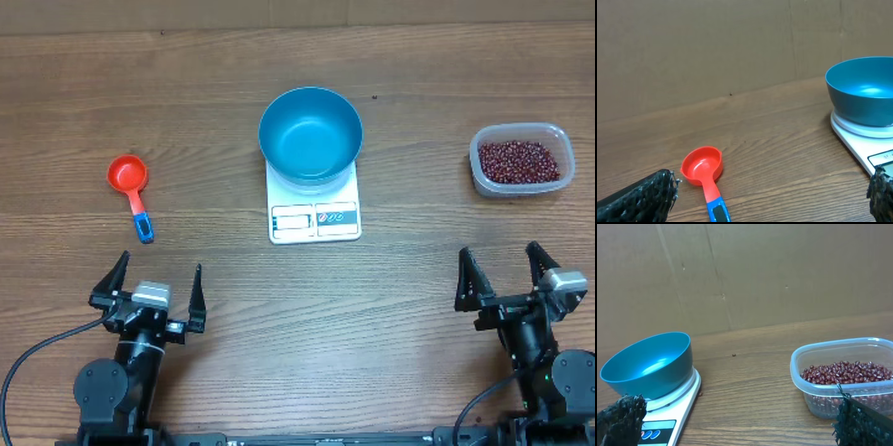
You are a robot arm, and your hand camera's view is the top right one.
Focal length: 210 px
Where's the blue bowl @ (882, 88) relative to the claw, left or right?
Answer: Right.
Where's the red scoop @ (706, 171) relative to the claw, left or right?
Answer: Left.
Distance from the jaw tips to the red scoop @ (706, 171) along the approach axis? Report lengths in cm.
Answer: Approximately 18.0 cm.
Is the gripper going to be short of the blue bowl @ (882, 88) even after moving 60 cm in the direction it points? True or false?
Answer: False.
